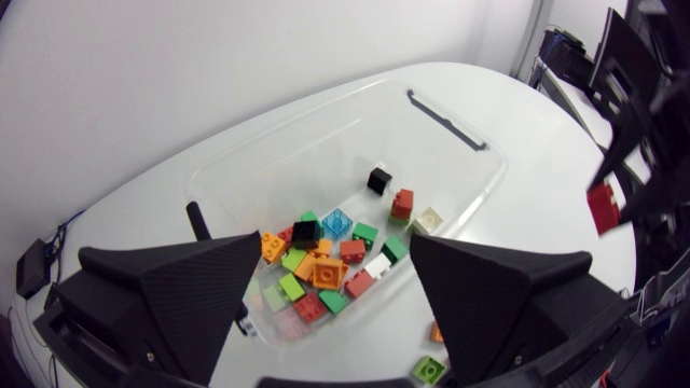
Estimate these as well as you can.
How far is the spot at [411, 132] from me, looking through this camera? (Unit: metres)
Approx. 0.314 meters.
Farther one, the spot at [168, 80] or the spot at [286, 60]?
The spot at [286, 60].
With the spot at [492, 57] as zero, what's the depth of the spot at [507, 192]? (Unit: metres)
Approx. -0.536 meters.
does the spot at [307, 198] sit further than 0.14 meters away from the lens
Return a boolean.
True
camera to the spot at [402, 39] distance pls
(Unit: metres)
Approx. 0.605 meters.
